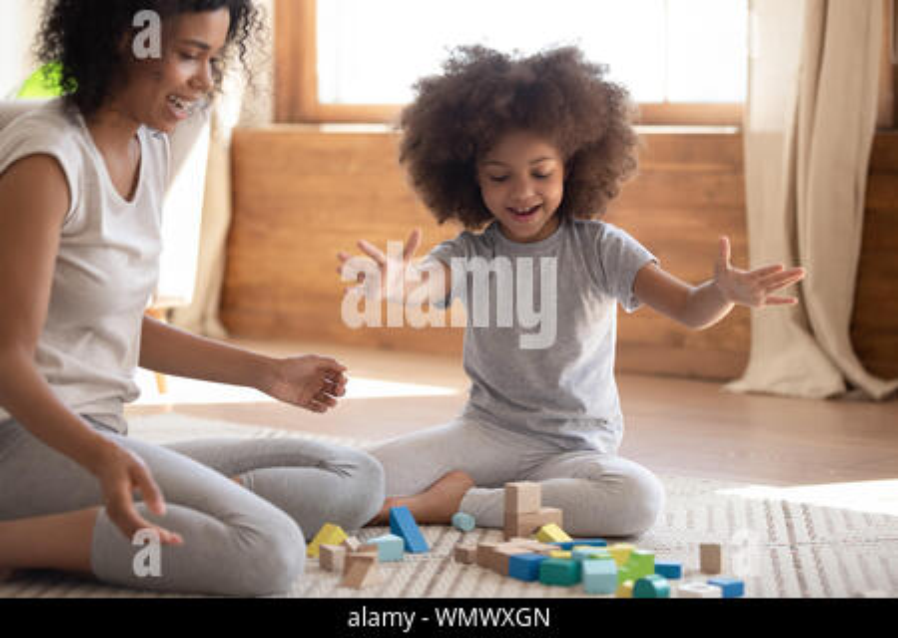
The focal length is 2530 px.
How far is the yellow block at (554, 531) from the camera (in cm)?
317.5
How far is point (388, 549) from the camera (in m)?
3.14
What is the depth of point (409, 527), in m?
3.21
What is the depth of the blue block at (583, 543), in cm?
313.9
